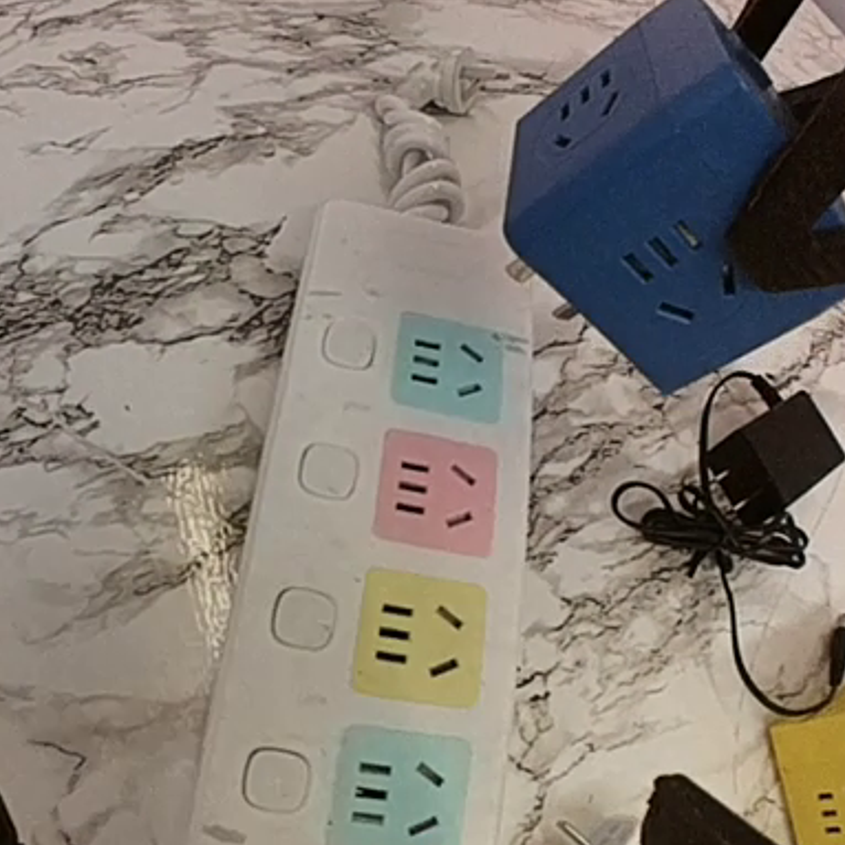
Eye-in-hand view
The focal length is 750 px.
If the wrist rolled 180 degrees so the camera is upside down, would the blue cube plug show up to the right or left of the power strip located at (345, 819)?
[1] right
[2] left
2
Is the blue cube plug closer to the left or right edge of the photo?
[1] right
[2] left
1
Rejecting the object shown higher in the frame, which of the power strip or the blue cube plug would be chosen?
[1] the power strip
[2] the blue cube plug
1
